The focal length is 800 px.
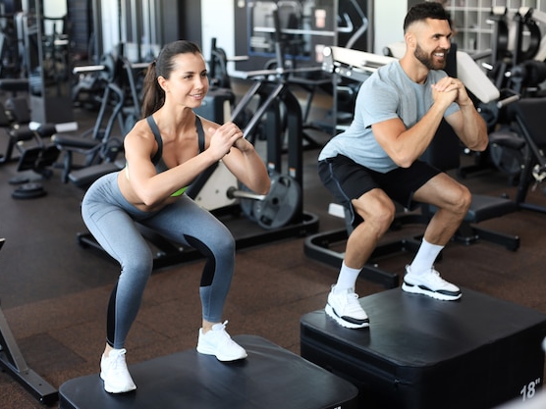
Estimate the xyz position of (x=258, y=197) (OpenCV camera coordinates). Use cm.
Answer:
(-8, -4, 474)

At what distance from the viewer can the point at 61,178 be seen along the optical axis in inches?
248

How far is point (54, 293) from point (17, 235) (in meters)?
1.14

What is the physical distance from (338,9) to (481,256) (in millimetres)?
2014

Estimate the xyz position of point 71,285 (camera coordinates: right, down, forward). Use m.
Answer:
(-0.99, 0.40, 3.94)

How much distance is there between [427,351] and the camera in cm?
239

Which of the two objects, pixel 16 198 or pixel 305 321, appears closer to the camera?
pixel 305 321

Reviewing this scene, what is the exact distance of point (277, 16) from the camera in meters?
8.34

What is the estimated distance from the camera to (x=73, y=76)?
10.1 metres

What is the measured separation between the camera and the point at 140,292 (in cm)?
224

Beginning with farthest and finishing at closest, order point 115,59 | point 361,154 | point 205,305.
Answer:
1. point 115,59
2. point 361,154
3. point 205,305

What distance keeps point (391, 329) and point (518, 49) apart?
3.84m

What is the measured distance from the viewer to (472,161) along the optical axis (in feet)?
21.9

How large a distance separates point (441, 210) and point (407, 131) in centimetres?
41

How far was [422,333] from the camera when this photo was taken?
255cm

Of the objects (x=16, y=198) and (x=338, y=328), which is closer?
(x=338, y=328)

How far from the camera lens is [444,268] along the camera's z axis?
4138 millimetres

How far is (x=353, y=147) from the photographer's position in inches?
117

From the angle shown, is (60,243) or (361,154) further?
(60,243)

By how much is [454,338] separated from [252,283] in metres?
1.60

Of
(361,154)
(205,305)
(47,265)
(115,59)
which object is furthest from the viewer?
(115,59)

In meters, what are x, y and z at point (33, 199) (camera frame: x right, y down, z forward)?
(-1.72, -0.04, 5.73)

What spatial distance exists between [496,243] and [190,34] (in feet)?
29.7
